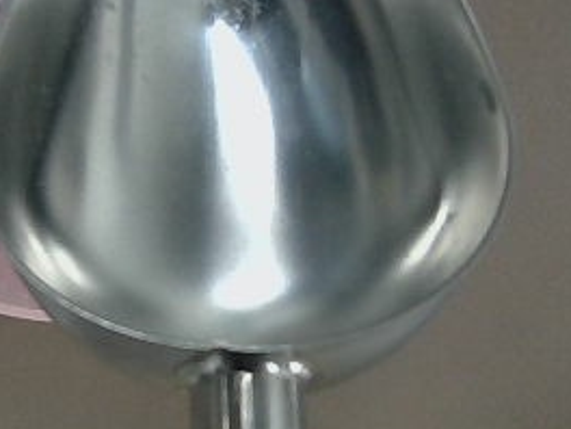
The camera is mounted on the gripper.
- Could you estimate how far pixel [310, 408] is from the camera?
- About 0.426 metres
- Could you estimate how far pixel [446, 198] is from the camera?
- About 0.149 metres
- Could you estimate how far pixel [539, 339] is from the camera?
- About 0.437 metres
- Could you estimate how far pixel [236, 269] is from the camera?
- About 0.142 metres
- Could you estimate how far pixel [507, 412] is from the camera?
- About 0.438 metres
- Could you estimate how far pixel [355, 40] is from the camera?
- About 0.154 metres
